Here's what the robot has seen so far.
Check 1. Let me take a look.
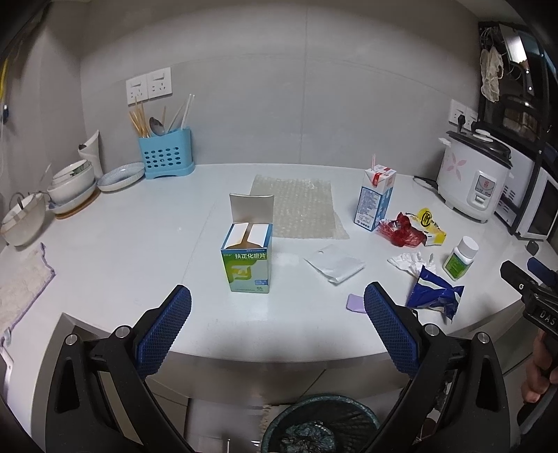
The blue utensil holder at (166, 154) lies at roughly 52.1cm from the camera.
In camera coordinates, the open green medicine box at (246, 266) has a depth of 23.1cm.
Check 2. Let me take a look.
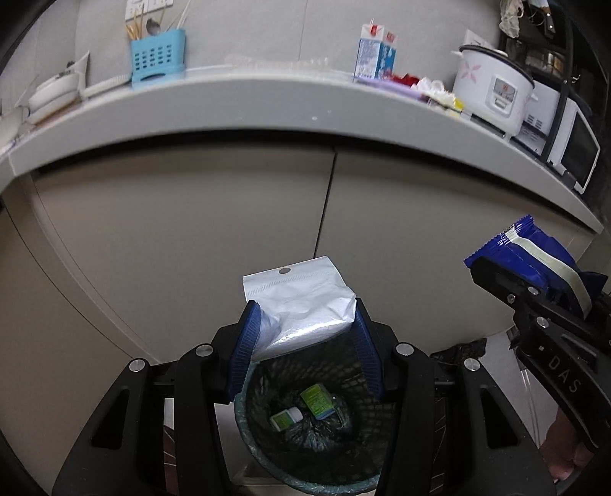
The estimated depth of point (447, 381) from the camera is 6.0cm.
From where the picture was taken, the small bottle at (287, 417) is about 40.7cm away.
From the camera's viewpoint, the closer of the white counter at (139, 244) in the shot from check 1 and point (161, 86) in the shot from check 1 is the white counter at (139, 244) in the shot from check 1.
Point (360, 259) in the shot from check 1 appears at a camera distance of 30.9cm.
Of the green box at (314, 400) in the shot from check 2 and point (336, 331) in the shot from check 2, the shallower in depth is point (336, 331) in the shot from check 2.
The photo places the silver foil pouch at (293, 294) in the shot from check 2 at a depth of 13.2cm.
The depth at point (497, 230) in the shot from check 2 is 26.9cm.
